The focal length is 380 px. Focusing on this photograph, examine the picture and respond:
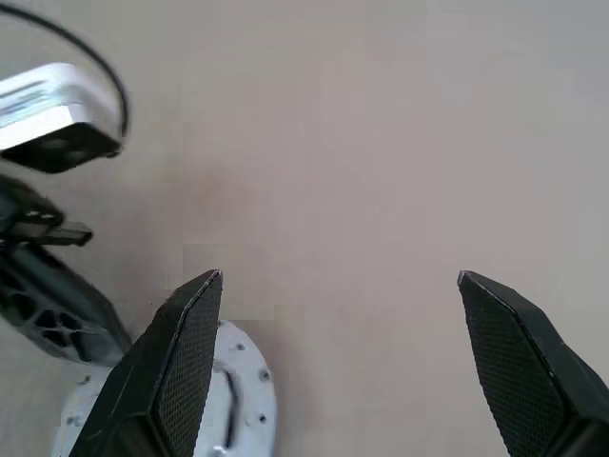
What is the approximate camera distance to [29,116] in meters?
0.140

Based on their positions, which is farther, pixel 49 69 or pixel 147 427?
pixel 49 69

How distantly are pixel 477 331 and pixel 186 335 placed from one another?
6.9cm

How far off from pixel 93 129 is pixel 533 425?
170 millimetres

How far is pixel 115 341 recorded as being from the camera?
0.503 ft

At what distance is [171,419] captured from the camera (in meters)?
0.065

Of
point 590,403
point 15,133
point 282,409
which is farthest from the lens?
point 282,409

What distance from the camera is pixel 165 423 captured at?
63 mm

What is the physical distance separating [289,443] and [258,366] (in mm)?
41

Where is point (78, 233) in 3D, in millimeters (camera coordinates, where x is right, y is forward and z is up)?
(-113, 191, -4)

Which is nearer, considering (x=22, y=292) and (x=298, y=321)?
(x=22, y=292)

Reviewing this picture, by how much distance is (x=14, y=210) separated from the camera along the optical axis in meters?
0.148

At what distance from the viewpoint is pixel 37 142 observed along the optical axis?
146 mm

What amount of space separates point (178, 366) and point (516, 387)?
6.6 cm

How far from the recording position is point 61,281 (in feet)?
0.488

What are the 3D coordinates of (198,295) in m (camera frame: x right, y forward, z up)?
(-0.024, 0.087, -0.016)

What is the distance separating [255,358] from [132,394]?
0.126 metres

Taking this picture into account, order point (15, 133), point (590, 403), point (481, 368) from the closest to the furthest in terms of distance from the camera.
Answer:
point (590, 403) < point (481, 368) < point (15, 133)

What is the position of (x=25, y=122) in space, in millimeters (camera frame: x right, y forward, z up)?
(-104, 140, 40)

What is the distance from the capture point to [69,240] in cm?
18.7

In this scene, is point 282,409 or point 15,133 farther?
point 282,409

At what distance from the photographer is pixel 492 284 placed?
0.301ft
